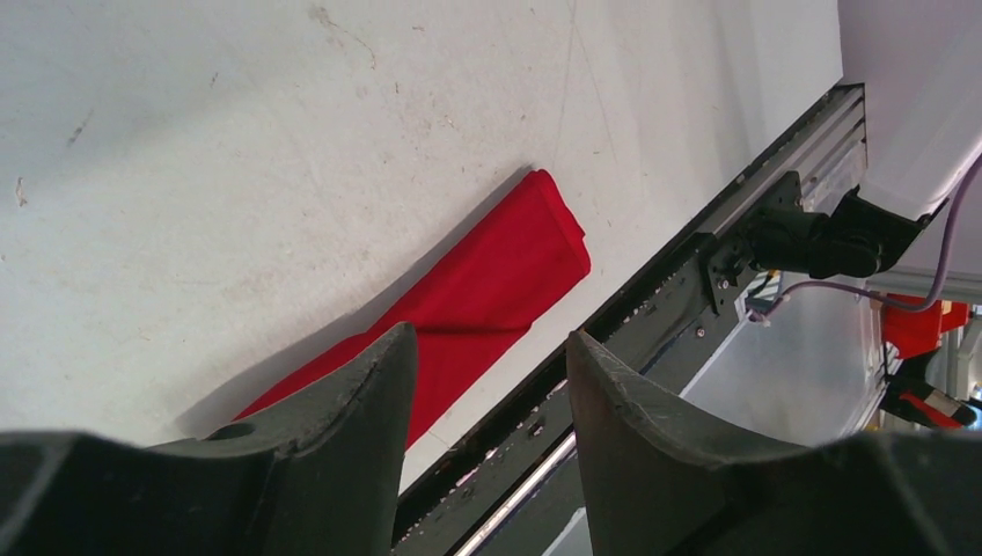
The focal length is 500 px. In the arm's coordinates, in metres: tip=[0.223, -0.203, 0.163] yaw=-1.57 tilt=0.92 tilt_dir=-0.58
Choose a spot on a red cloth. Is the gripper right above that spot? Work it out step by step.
Red cloth: pixel (517, 263)
Going straight down, the gripper lands at: (324, 278)
Gap right in the picture ≈ 0.124 m
Gap up in the picture ≈ 0.000 m
Picture right, in the arm's axes = (cos(yaw), sin(yaw)) = (cos(-1.57), sin(-1.57)) = (0.001, -1.000)
Picture up, in the arm's axes = (-sin(yaw), cos(yaw)) = (1.000, 0.001)
Move = gap right · picture right + gap up · picture up = 0.124 · (0.001, -1.000) + 0.000 · (1.000, 0.001) = (0.000, -0.124) m
Goal = tip + move = (0.223, -0.203) + (0.000, -0.124) = (0.223, -0.327) m
Distance to move = √(0.000² + (-0.124)²) = 0.124 m
Lined up (within 0.02 m)? 0.124 ≥ 0.02, so no
